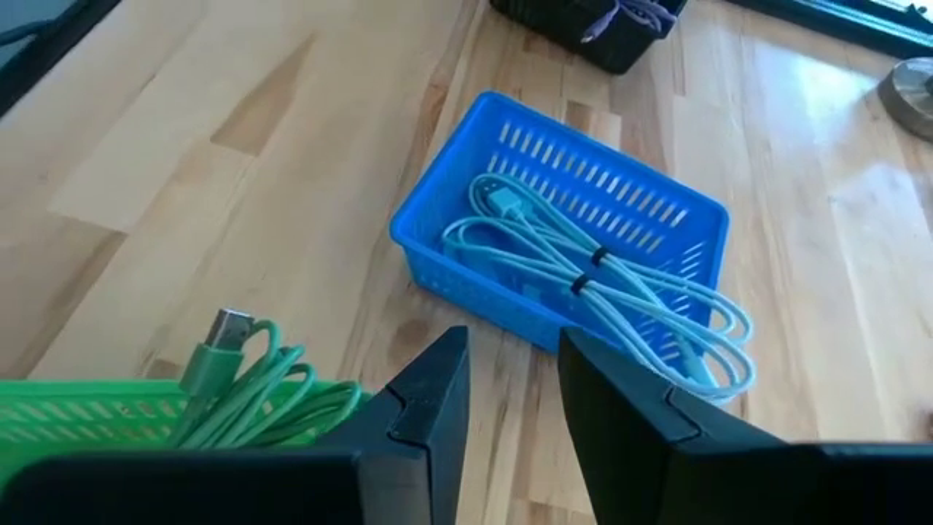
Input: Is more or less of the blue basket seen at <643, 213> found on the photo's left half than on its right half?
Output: less
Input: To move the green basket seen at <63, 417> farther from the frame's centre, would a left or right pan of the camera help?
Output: right
